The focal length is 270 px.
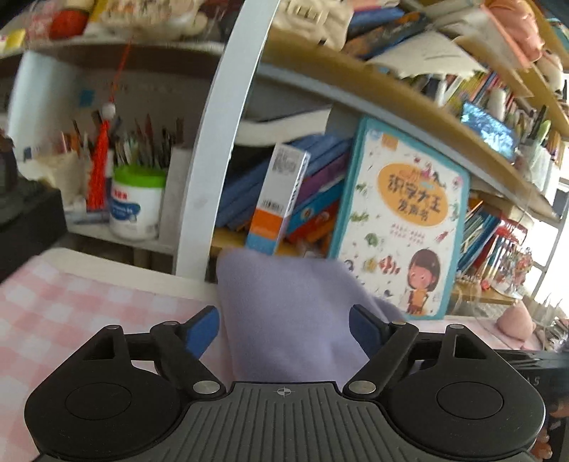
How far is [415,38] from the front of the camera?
294 millimetres

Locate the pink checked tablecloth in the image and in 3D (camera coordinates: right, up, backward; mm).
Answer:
(70, 313), at (-205, -65, -186)

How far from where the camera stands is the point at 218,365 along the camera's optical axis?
0.21 metres

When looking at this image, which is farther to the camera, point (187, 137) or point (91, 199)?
point (187, 137)

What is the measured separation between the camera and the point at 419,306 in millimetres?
381

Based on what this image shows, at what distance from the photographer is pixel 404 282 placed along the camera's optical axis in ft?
1.23

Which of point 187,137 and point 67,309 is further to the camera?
point 187,137

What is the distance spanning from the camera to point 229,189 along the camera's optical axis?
15.05 inches

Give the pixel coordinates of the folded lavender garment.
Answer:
[284,320]

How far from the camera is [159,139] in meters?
0.47

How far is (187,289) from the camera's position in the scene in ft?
0.98

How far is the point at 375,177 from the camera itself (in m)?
0.36

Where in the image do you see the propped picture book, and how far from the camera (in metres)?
(398, 227), 0.372 metres

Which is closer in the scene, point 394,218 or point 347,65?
point 347,65

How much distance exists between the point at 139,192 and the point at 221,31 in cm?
26.6

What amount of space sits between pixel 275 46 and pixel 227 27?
9.2cm

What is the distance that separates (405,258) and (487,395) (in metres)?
0.36

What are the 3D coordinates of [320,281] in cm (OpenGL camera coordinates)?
(3.9, -4.0, -28.9)

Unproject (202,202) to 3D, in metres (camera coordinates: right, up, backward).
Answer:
(-0.095, 0.049, -0.293)

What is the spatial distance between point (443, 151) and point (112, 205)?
616mm
